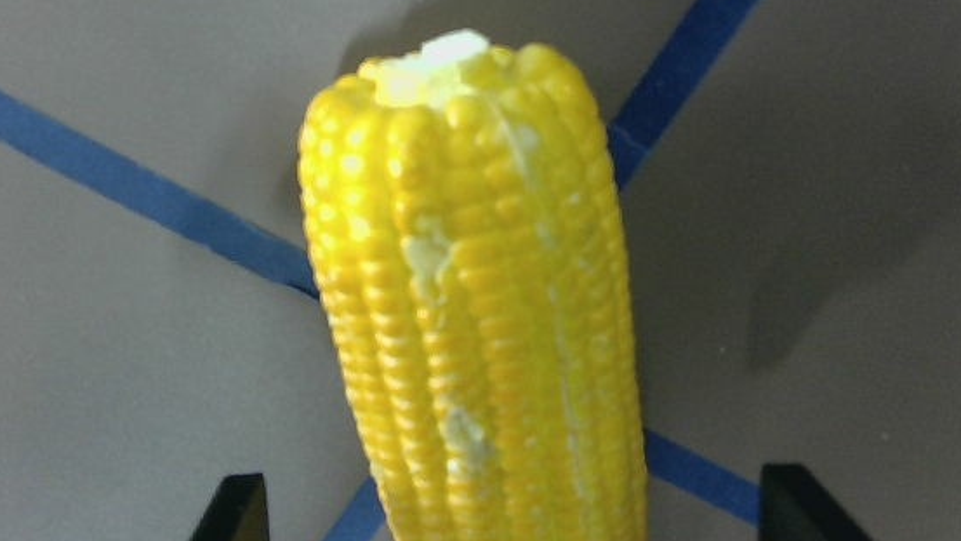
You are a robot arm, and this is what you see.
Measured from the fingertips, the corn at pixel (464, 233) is 7 centimetres away.
